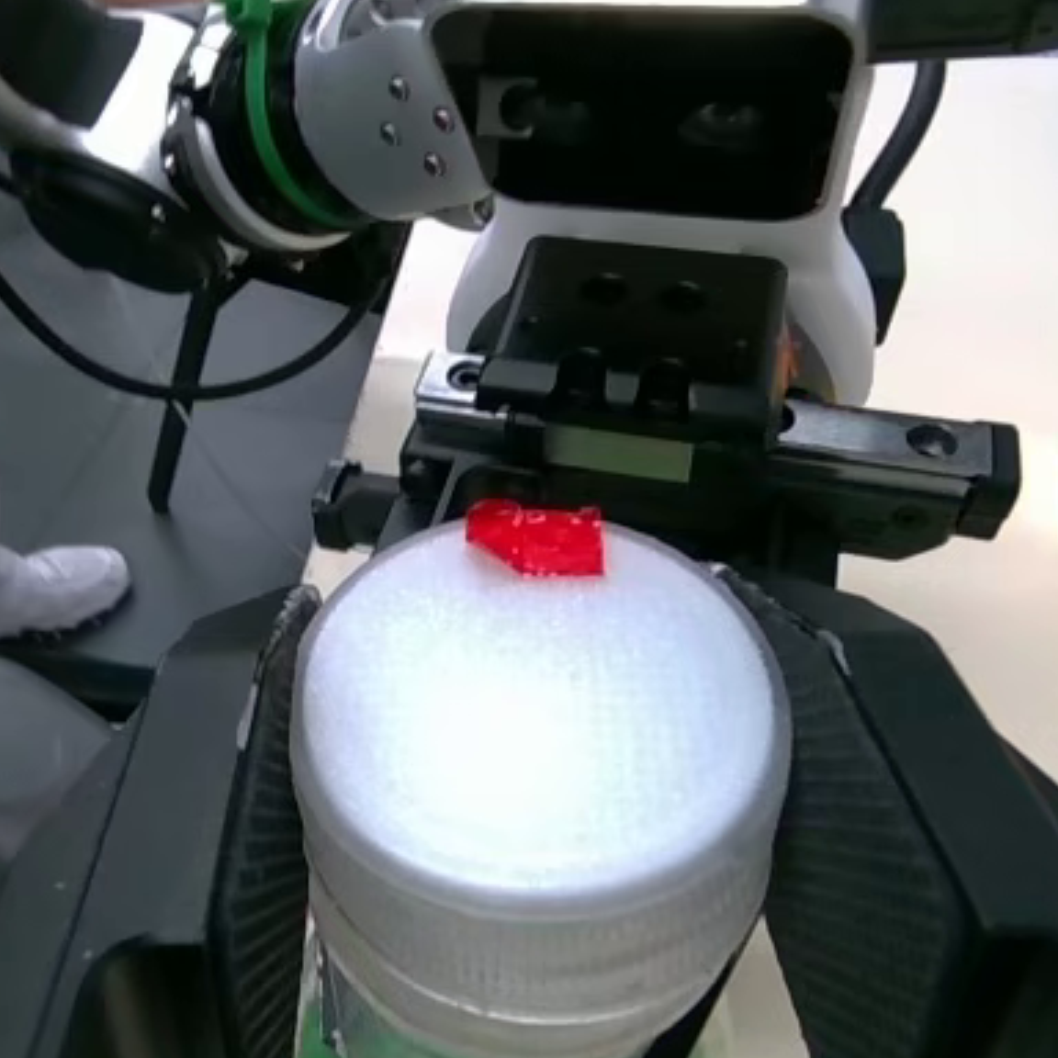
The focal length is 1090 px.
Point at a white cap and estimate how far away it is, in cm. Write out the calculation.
Location: (538, 764)
Opposite edges: (299, 790), (778, 807)
Apparent size = √((778 − 299)² + (807 − 790)²) = 479 px
Real size ≈ 3.4 cm
Distance from the camera = focal length × real size / apparent size = 1090 × 3.4 / 479 = 7.7 cm
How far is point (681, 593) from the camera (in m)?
0.087
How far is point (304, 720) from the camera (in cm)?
7.9
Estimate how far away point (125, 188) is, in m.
0.293
